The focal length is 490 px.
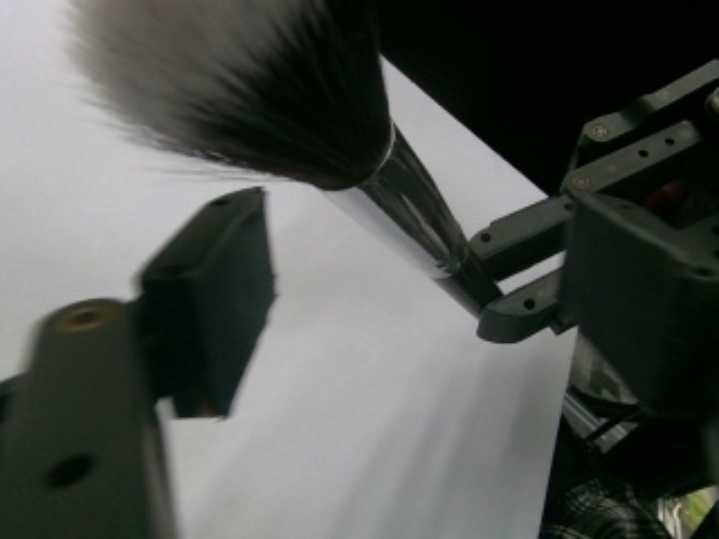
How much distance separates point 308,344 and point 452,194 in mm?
219

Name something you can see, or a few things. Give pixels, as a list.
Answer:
- brush [252, 77]

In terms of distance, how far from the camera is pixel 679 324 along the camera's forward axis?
0.071 meters

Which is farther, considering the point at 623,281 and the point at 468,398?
the point at 468,398

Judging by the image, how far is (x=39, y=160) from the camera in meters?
0.225

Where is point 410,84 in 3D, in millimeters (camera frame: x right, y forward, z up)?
(53, 501, 191)

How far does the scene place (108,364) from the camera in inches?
2.38

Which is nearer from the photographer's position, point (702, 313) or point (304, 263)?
point (702, 313)

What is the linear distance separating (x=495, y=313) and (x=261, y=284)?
2.61 inches

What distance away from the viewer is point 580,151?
0.159m

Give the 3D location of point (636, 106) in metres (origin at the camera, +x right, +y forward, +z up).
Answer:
(0.093, 0.157, 0.055)

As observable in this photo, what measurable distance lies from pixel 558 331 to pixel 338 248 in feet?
0.543

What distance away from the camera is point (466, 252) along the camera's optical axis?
4.26 inches

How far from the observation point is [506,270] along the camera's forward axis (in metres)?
0.147

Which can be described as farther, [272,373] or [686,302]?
[272,373]

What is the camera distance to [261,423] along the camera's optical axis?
0.197m

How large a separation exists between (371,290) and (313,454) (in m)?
0.103

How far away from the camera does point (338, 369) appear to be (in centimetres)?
23.1
